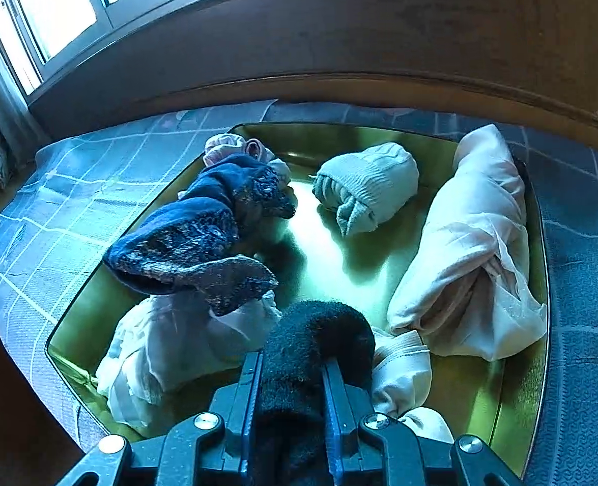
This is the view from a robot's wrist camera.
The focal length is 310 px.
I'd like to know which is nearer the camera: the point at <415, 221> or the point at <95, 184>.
The point at <415, 221>, by the look of it.
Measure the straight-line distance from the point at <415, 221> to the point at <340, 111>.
It comes to 20.6 centimetres.
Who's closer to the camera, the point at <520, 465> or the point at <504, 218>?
The point at <520, 465> is nearer the lens.
